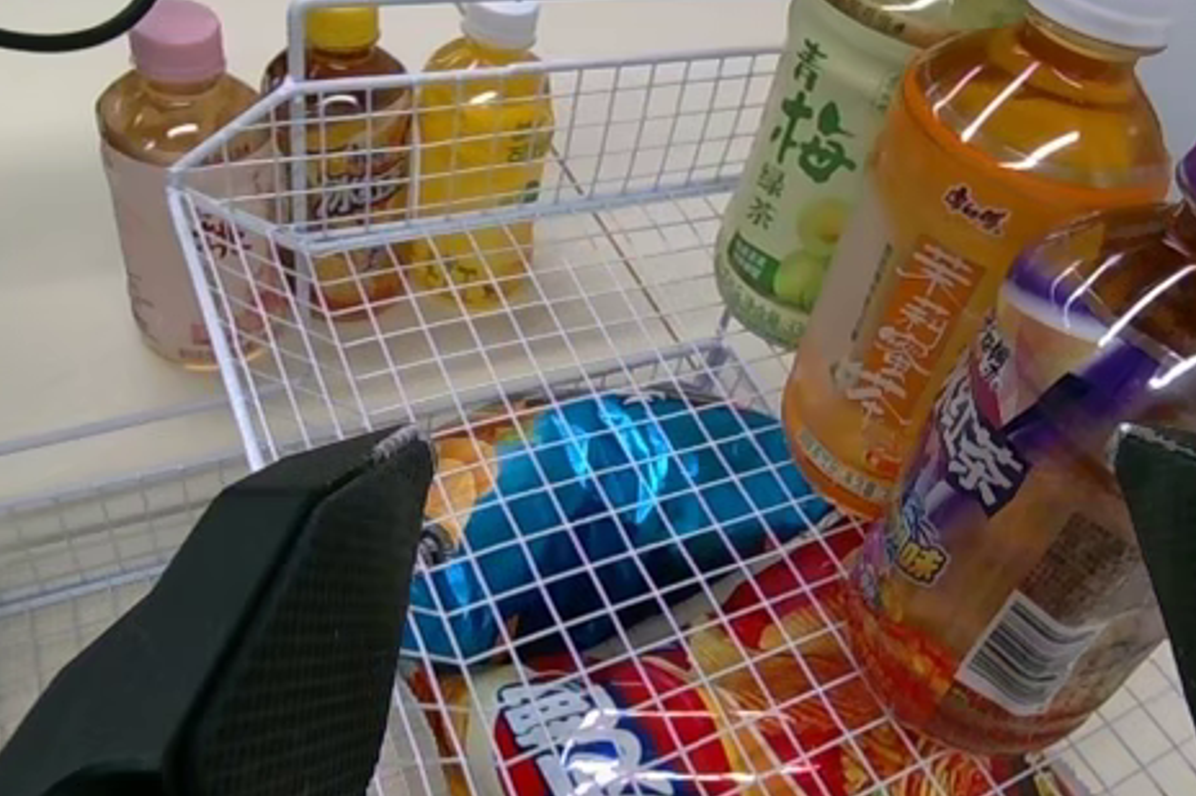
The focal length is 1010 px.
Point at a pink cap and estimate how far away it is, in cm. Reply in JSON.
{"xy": [173, 37], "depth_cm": 36.0}
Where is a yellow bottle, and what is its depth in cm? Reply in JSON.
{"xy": [488, 124], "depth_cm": 43.3}
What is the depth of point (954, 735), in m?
0.260
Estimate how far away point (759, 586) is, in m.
0.352
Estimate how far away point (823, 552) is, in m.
0.367
